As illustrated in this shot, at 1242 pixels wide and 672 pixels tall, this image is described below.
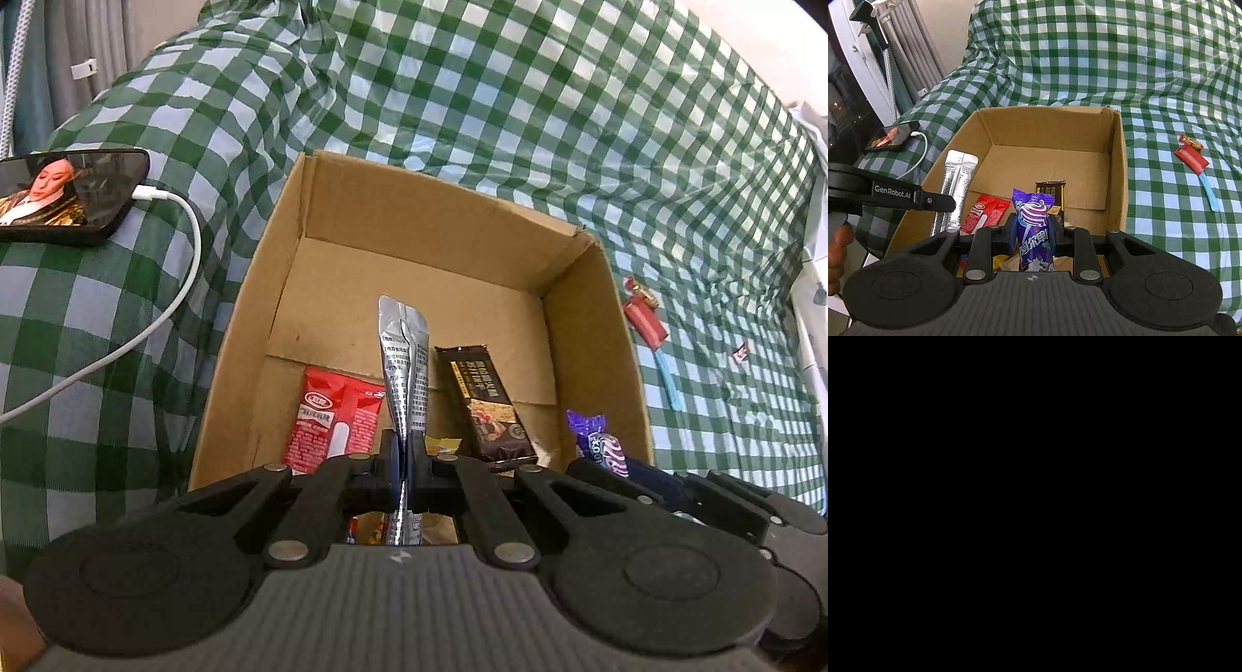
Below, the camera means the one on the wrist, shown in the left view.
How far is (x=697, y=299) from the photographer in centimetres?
54.6

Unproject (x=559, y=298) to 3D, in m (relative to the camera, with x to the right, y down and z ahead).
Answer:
(0.159, -0.048, 0.368)

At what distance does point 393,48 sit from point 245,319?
0.46 metres

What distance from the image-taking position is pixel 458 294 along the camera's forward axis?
0.37 metres

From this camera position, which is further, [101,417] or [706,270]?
[706,270]

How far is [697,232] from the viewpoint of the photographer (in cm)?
59.4

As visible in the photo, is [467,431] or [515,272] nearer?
[467,431]

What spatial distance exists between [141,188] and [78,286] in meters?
0.07

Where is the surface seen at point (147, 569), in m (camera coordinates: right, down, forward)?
(-0.043, 0.037, 0.045)

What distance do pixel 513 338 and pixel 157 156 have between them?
1.135 feet

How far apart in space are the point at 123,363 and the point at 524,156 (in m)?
0.58

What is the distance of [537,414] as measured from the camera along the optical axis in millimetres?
332

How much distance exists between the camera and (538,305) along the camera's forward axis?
392 millimetres

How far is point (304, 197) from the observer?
0.982ft

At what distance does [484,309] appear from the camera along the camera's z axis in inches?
14.63

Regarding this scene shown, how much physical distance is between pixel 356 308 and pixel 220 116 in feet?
0.71

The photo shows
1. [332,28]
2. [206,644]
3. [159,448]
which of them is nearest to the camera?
[206,644]

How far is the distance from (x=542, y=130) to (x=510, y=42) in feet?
0.50

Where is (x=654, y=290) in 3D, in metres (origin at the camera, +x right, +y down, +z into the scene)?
(0.399, -0.087, 0.516)

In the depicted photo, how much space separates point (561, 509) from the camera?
7.0cm

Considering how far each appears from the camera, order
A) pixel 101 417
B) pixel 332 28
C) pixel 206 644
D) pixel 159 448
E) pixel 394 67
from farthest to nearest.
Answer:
pixel 394 67
pixel 332 28
pixel 159 448
pixel 101 417
pixel 206 644

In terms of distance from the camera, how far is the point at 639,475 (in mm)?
156
